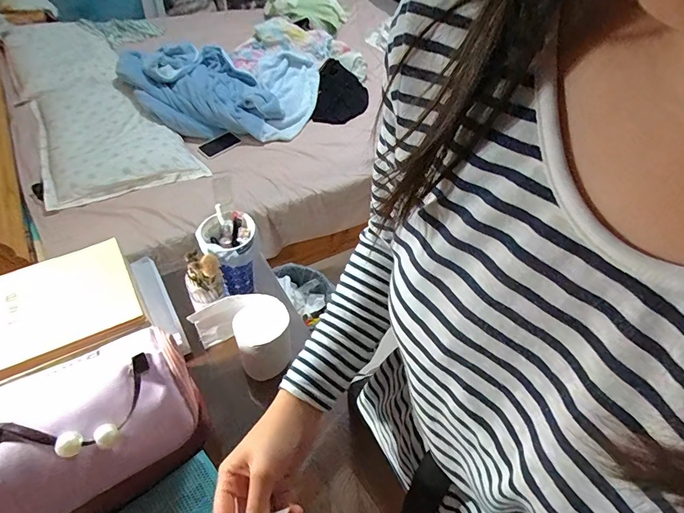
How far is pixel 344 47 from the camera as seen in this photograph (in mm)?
2096

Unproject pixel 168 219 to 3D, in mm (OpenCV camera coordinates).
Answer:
(-544, -117, 1262)

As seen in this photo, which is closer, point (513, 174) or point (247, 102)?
point (513, 174)

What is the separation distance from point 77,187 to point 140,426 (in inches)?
42.69

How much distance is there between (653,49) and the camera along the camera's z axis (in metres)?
0.143

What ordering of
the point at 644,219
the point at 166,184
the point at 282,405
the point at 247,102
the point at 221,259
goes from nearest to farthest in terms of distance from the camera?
the point at 644,219
the point at 282,405
the point at 221,259
the point at 166,184
the point at 247,102

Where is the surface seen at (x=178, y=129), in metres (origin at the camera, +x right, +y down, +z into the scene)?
(-0.621, -0.482, 1.525)

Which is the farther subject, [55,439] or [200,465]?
[200,465]

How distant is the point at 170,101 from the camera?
1551mm

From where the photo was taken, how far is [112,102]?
1553 mm

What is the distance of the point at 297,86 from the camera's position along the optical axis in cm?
183.6

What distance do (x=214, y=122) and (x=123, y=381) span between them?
4.448ft

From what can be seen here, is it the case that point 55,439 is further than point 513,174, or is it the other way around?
point 55,439

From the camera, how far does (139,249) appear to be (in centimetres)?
119.2

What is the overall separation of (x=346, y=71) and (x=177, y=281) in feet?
5.210

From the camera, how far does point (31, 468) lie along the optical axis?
396mm

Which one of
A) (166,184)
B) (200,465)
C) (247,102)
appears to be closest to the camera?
(200,465)

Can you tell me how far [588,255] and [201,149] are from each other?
5.045ft

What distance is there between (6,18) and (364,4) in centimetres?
190.6

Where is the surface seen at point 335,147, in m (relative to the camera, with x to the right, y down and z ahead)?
(-0.028, -0.449, 1.648)

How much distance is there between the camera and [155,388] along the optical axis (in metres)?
0.468

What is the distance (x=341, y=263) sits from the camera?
1.844 metres

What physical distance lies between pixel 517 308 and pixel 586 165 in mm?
71
